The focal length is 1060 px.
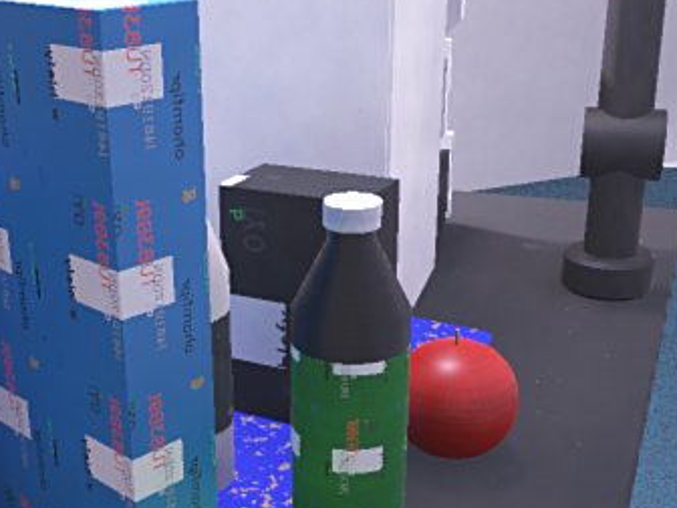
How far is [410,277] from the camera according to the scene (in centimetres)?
92.0

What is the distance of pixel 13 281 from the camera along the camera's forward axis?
543 millimetres

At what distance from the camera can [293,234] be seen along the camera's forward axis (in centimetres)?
68.9

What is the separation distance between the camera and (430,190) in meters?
0.98

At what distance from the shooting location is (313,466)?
1.904 ft

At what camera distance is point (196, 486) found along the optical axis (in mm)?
545

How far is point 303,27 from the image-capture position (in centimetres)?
77.0

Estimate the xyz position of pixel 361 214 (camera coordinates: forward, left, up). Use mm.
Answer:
(547, -11, 20)

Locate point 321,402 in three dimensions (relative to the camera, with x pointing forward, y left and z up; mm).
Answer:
(565, 9, -79)

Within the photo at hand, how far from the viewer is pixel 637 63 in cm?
93.1

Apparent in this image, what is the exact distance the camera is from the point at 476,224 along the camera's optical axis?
3.889 feet
